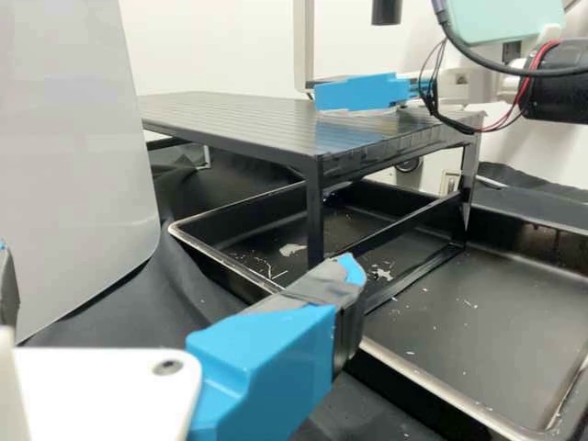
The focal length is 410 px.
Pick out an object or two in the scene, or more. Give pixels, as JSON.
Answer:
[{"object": "black rack", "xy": [276, 124]}]

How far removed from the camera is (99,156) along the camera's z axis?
371mm

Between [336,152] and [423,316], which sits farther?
[423,316]

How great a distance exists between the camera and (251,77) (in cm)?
114.9

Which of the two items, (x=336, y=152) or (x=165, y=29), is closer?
(x=336, y=152)

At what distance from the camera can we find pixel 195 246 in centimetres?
40.5

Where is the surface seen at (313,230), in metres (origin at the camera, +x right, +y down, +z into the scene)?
(0.015, 0.006, 0.288)

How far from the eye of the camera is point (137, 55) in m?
1.09

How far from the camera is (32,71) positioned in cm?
30.8

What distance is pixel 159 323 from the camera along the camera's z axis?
0.35 m

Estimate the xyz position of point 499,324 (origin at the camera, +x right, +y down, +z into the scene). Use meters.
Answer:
(0.170, 0.084, 0.342)

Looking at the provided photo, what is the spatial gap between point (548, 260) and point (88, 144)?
1.496 ft

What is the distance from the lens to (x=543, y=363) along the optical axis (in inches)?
11.84

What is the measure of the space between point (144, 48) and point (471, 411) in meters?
1.14

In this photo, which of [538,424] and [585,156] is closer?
[538,424]

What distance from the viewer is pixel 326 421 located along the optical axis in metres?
0.25

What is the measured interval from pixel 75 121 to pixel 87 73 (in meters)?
0.04

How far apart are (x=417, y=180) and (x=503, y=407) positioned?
0.43 metres
